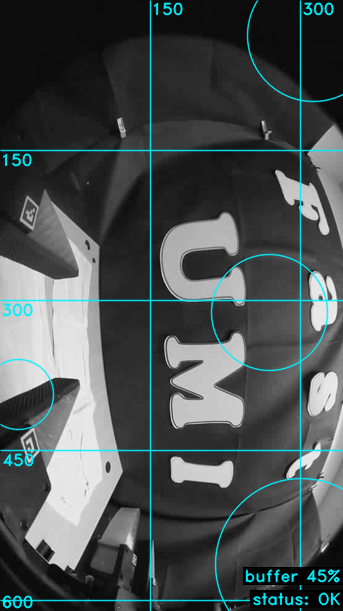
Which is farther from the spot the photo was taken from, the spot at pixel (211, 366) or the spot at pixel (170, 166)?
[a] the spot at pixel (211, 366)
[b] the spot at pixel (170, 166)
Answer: b
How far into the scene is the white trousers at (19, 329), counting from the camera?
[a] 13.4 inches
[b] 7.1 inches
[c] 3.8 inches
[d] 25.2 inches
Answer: a
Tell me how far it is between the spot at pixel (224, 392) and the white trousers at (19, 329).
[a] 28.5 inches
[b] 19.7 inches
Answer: a
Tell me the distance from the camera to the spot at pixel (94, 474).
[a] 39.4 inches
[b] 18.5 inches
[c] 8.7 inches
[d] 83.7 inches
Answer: b
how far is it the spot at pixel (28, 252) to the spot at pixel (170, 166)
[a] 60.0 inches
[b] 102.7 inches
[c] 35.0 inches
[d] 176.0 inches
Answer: c
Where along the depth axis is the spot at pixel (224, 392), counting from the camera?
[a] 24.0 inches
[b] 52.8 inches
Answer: a
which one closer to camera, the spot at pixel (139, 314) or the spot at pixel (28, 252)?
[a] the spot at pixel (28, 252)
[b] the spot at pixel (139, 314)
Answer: a
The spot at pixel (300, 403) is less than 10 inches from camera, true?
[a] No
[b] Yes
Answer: a
